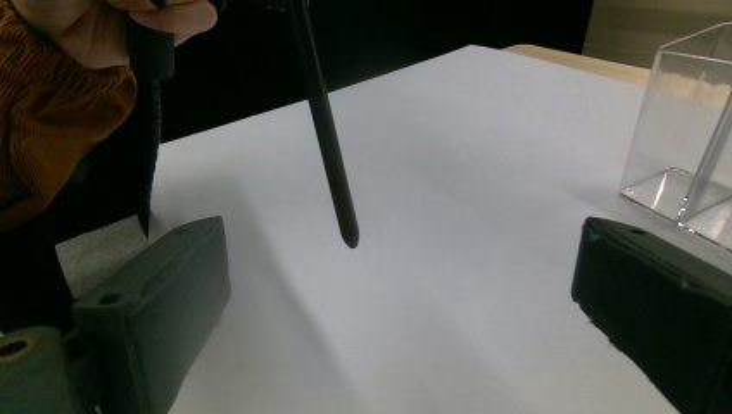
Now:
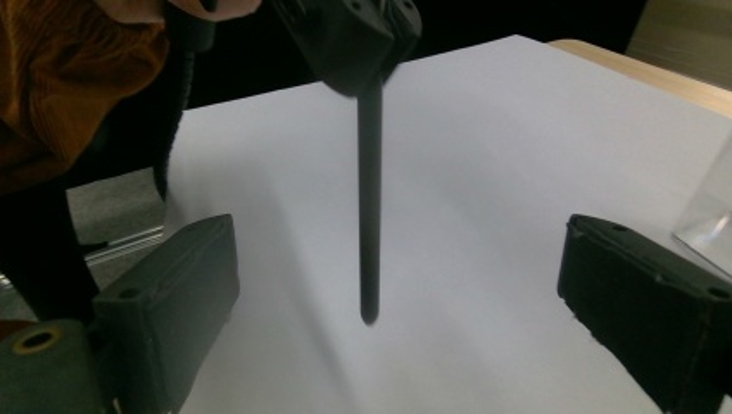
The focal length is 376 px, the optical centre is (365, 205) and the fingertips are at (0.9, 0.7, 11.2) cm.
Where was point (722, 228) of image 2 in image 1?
[665, 184]
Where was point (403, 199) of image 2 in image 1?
[376, 196]
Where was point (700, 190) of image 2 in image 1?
[632, 150]
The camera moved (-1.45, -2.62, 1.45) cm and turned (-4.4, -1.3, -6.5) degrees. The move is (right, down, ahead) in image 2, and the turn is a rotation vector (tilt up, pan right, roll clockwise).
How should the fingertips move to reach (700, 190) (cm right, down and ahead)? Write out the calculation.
In image 1: (632, 150)
Lens distortion: small
With the camera's turn undone = (632, 150) rotated by (4.4, 1.3, 6.5) degrees = (655, 151)
Disparity in x = 655 - 700 = -45 px
Pixels from centre = 655 - 365 = 290 px
Depth = (focal length · move right - pixels from centre · move ahead) / disparity = (376 · (-1.45) - 290 · 1.45) / (-45) = (-545.2 - 420.5) / (-45) = -965.7 / (-45) = 21.5 cm
Right of the camera ≈ 19.4 cm
Down from the camera ≈ -0.9 cm
From the fingertips = (right, down, depth) - fingertips = (19.4, -0.9, 21.5) - (0.9, 0.7, 11.2) = (18.5, -1.6, 10.3) cm
Between the fingers? no
